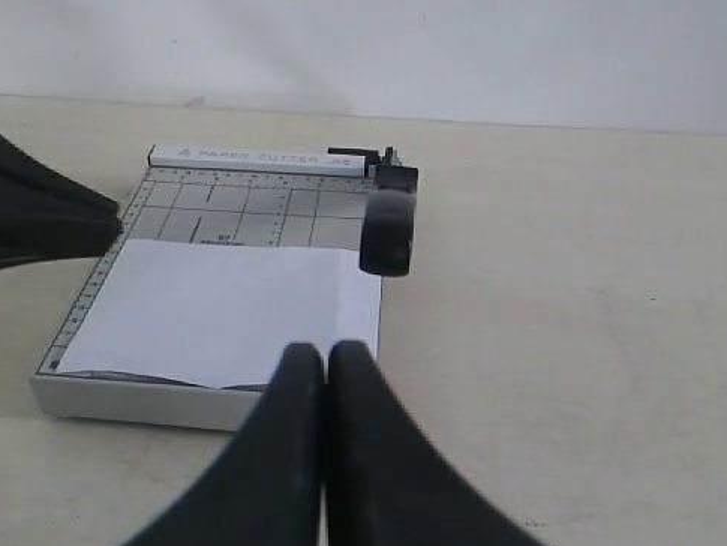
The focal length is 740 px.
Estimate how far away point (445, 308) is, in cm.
49.2
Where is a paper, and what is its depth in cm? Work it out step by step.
Location: (194, 314)
Opposite edges: (90, 309), (378, 323)
Size in pixels = √((378 - 90)² + (323 - 309)²) = 288 px
Actual size ≈ 17.1 cm
Depth = focal length · actual size / size in pixels = 740 · 17.1 / 288 = 43.9 cm
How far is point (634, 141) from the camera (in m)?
0.66
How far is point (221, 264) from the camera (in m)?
0.47
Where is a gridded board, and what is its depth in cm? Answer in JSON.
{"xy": [180, 204], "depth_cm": 52.8}
